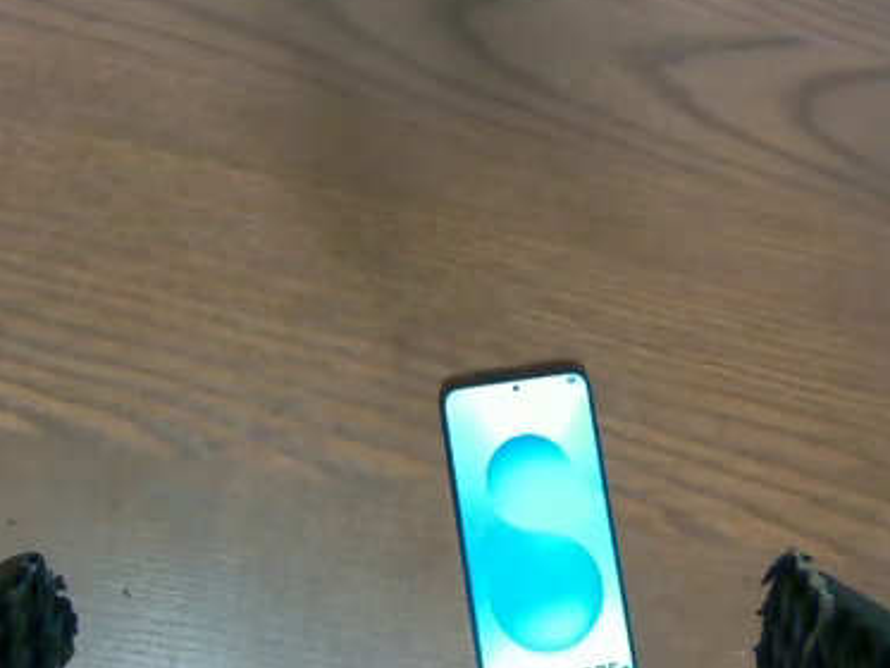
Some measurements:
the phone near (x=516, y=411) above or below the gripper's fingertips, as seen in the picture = above
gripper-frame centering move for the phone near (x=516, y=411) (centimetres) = right 4.5, down 12.5
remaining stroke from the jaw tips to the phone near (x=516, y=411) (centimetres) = 25.0
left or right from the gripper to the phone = right
